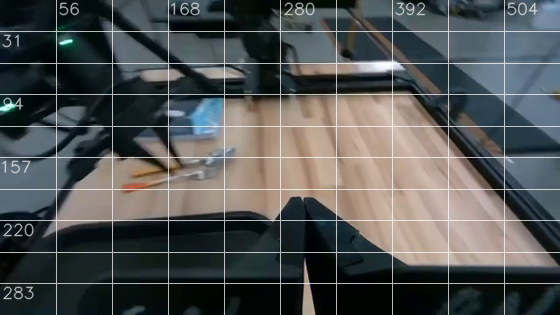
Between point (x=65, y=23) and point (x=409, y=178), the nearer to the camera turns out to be point (x=65, y=23).
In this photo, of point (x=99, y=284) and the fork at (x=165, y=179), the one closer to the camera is point (x=99, y=284).
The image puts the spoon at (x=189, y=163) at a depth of 53 cm.
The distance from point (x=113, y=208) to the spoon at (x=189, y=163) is 15 cm.
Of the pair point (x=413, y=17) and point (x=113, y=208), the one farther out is point (x=413, y=17).
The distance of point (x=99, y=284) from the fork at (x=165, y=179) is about 50 cm.
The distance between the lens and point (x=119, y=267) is 38 cm.
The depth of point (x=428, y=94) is 68 cm.
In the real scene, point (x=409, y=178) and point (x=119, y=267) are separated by 48 cm, point to point.
